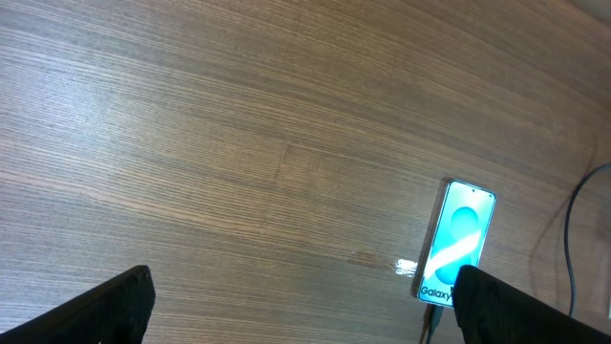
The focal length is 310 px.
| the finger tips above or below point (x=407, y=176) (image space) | below |
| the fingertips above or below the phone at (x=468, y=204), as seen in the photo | below |
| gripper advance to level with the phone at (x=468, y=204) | 242 mm |
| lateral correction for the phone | right |
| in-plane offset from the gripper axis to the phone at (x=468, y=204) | 193 mm right / 123 mm down |
